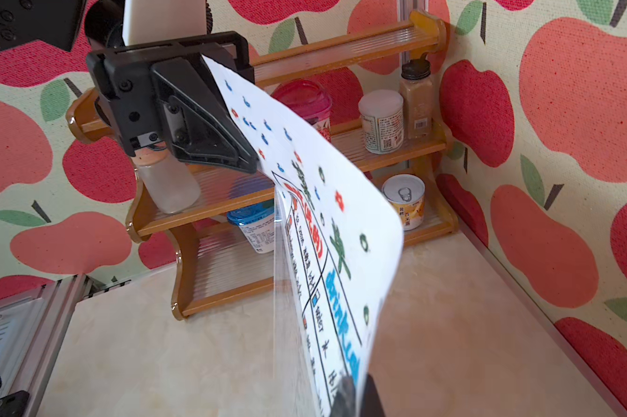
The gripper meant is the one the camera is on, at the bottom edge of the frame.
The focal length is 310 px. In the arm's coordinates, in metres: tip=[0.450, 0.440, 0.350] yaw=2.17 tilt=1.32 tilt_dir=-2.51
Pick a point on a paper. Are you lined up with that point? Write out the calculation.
Paper: at (345, 231)
Spot straight below the gripper: (354, 394)
Error right in the image ≈ 0.000 m
Error up in the image ≈ 0.036 m
Image right, in the arm's axes = (cos(yaw), sin(yaw)) = (cos(2.17), sin(2.17)) = (-0.564, 0.826)
Image up, in the arm's axes = (-sin(yaw), cos(yaw)) = (-0.826, -0.564)
Move = error right × image right + error up × image up = 0.000 × (-0.564, 0.826) + 0.036 × (-0.826, -0.564) = (-0.030, -0.020) m
Target = tip + move = (0.450, 0.440) + (-0.030, -0.020) = (0.420, 0.420) m
Length of the move = √((-0.030)² + (-0.020)²) = 0.036 m
Lined up (within 0.02 m)? 0.036 ≥ 0.02, so no
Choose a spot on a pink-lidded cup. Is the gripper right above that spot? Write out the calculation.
Pink-lidded cup: at (310, 99)
Spot straight below the gripper: (354, 394)
Error right in the image ≈ -0.067 m
Error up in the image ≈ 0.379 m
Image right, in the arm's axes = (cos(yaw), sin(yaw)) = (cos(2.17), sin(2.17)) = (-0.564, 0.826)
Image up, in the arm's axes = (-sin(yaw), cos(yaw)) = (-0.826, -0.564)
Move = error right × image right + error up × image up = -0.067 × (-0.564, 0.826) + 0.379 × (-0.826, -0.564) = (-0.275, -0.269) m
Target = tip + move = (0.450, 0.440) + (-0.275, -0.269) = (0.175, 0.171) m
Length of the move = √((-0.275)² + (-0.269)²) = 0.385 m
Lined up (within 0.02 m)? 0.385 ≥ 0.02, so no
